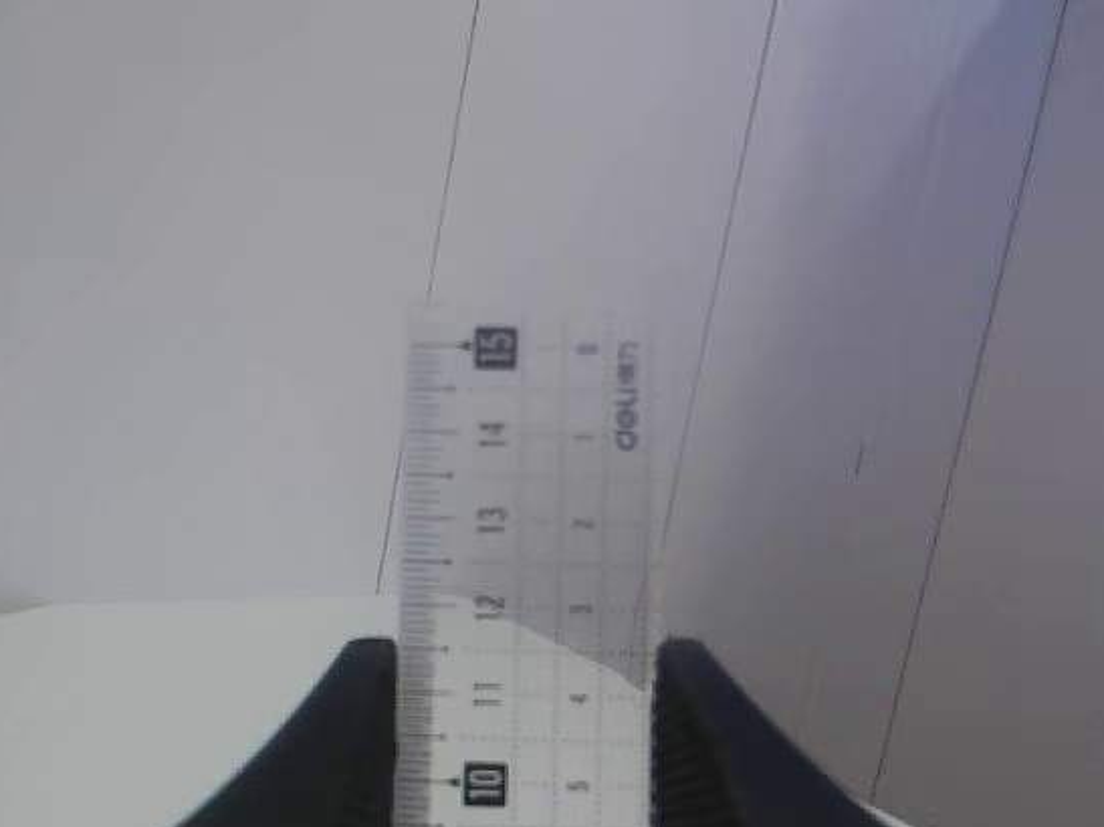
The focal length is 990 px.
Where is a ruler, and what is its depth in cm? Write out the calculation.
Pixel: (529, 495)
Edges: (398, 637), (654, 637)
Apparent size = 654 - 398 = 256 px
True size ≈ 2.9 cm
Distance = focal length * true size / apparent size = 990 * 2.9 / 256 = 11.2 cm
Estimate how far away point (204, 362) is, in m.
0.817
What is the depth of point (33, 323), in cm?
73.5
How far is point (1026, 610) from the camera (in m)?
1.426
